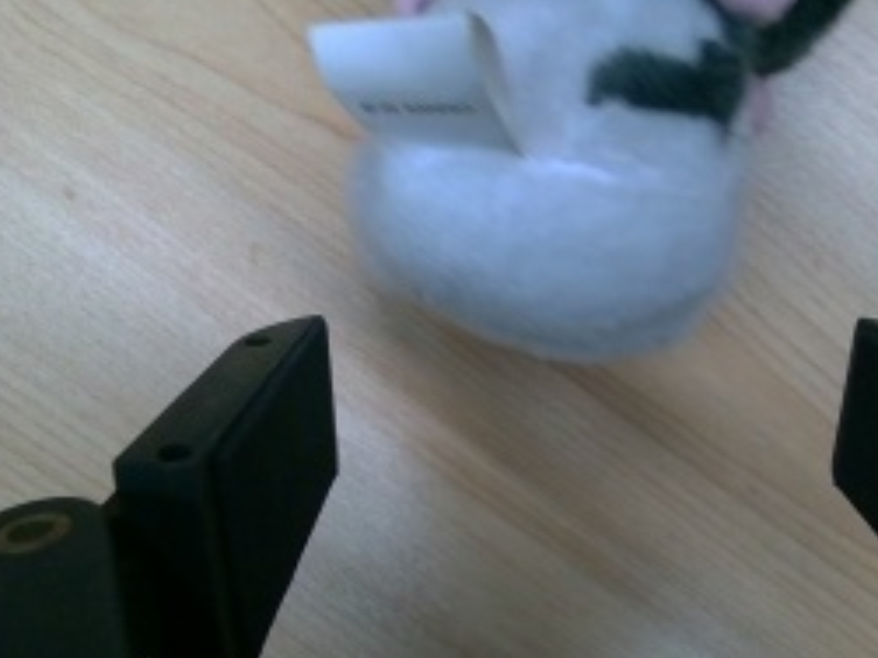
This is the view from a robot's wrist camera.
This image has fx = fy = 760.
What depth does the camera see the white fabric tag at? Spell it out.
Seventy-one millimetres
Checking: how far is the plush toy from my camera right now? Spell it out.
Eighty-three millimetres
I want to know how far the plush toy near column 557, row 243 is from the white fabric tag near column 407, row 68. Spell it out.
Twenty-four millimetres
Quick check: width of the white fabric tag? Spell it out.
Seventeen millimetres
